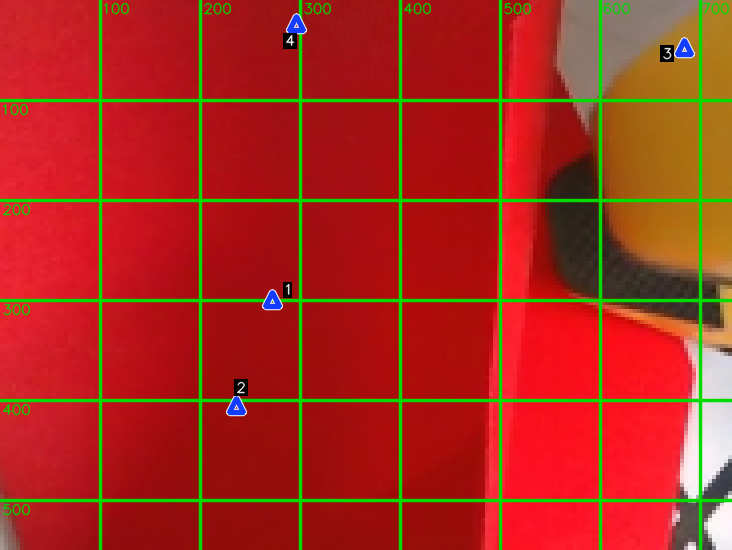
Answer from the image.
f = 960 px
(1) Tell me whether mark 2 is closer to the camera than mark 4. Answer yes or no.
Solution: Yes.
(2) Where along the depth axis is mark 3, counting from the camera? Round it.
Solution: 8 cm.
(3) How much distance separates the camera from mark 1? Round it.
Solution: 11 cm.
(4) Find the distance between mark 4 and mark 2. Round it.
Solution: 5 cm.
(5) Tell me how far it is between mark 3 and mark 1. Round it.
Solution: 5 cm.
